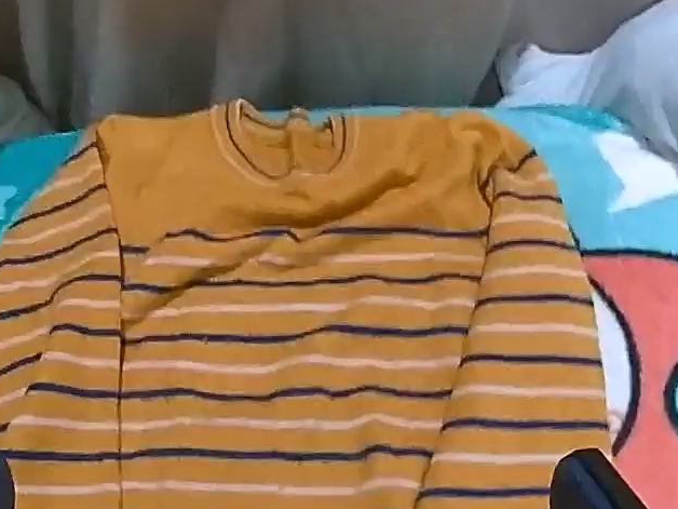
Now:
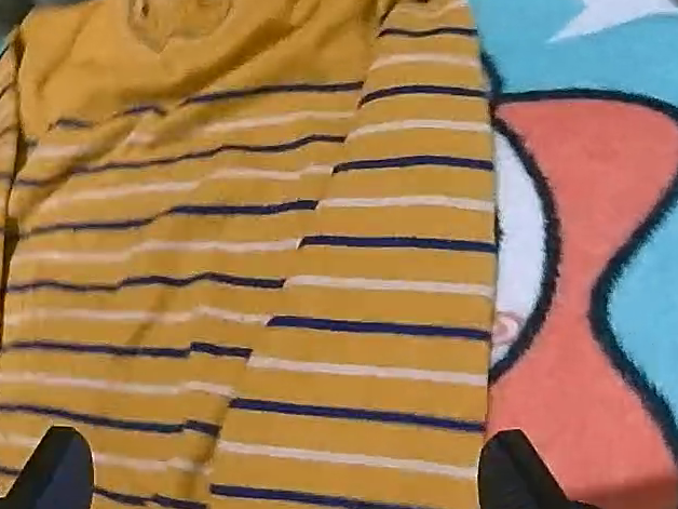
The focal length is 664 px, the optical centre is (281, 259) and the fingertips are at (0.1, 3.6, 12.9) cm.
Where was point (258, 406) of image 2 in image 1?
[453, 494]
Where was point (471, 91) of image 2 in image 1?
[570, 246]
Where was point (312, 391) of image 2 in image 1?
[495, 478]
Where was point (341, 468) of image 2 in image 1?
out of view
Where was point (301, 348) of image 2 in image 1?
[483, 444]
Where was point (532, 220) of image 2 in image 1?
[618, 343]
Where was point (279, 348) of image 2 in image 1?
[464, 445]
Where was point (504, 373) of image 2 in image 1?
[618, 451]
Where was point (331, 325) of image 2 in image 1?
[503, 425]
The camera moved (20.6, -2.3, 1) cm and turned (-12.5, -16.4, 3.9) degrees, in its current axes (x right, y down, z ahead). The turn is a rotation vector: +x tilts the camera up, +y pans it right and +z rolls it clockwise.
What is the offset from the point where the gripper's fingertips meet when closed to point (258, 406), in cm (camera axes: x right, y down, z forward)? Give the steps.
In image 1: (453, 494)
Lens distortion: significant, but it mostly cancels in the depth
Corrected for the turn = (453, 494) rotated by (12.5, 16.4, -3.9) degrees = (676, 339)
Parallax in x = 676 − 258 = 418 px
Pixels from centre = 676 − 281 = 395 px
Depth = (focal length × move right − pixels from centre × move ahead) ÷ parallax = (664 × 20.6 − 395 × 1) ÷ 418 = (13678.4 − 395) ÷ 418 = 13283.4 ÷ 418 = 31.8 cm
Right of the camera ≈ -1.1 cm
Down from the camera ≈ 7.2 cm
From the fingertips = (right, down, depth) − fingertips = (-1.1, 7.2, 31.8) − (0.1, 3.6, 12.9) = (-1.2, 3.6, 18.9) cm
Between the fingers? no
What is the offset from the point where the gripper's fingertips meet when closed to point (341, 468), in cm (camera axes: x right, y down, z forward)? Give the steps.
In image 1: out of view, so can't triangulate
Depth ≈ 28.7 cm
Right of the camera ≈ 2.7 cm
Down from the camera ≈ 9.4 cm
From the fingertips = (right, down, depth) − fingertips = (2.7, 9.4, 28.7) − (0.1, 3.6, 12.9) = (2.6, 5.8, 15.8) cm
Between the fingers? no
